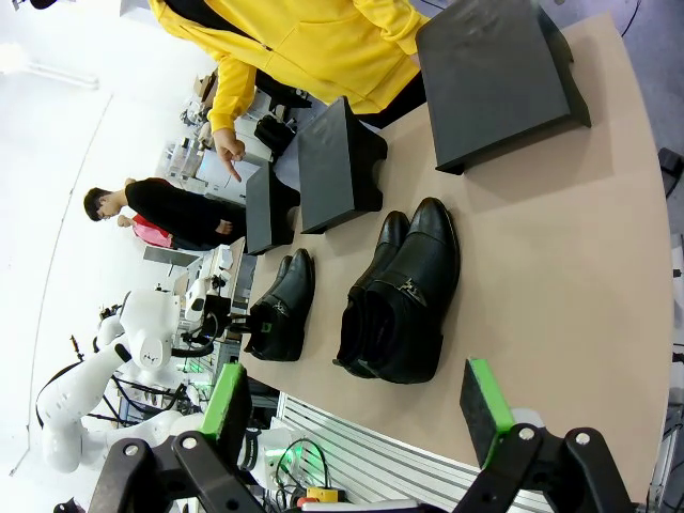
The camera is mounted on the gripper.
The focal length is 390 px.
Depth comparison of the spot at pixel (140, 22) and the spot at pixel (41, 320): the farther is the spot at pixel (41, 320).
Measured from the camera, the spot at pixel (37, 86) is 3.53 meters away.
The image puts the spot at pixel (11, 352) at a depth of 3.49 meters.
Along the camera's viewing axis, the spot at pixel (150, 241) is 4.72 meters out.
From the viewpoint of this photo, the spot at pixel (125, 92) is 4.11 meters away.
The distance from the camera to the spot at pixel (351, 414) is 0.65 meters.
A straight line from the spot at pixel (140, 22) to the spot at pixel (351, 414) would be 4.37 meters long.
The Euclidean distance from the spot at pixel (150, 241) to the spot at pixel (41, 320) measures 1.84 meters.
